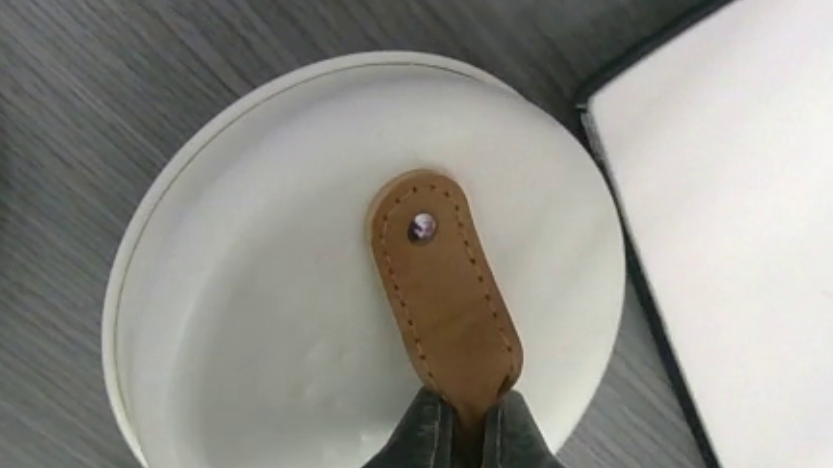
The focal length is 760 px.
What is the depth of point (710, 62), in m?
0.168
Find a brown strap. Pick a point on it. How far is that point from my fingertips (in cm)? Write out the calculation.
Where the fingertips would meet: at (461, 403), depth ≈ 14.9 cm
Brown strap: at (460, 338), depth ≈ 13.2 cm
Forward = object depth − fingertip depth = 13.2 − 14.9 = -1.7 cm
Right of the fingertips ≈ 0.0 cm
Down from the fingertips ≈ -1.3 cm
Total distance = √(forward² + right² + down²) = √((-1.7)² + 0.0² + (-1.3)²) = 2.1 cm
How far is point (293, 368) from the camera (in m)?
0.131
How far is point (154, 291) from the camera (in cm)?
12.0
